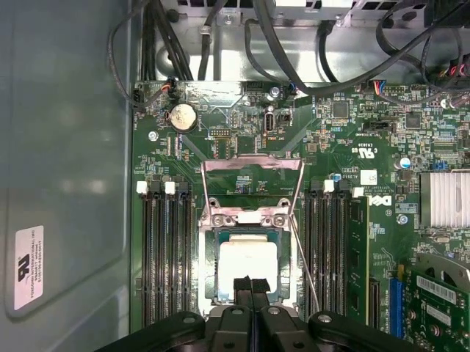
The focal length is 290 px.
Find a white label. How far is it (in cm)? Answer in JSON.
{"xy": [28, 238], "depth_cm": 11.7}
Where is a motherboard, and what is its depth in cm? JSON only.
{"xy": [255, 172], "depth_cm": 22.9}
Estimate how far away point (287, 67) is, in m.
0.19
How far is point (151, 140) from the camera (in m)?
0.23
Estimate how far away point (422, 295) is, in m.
0.19
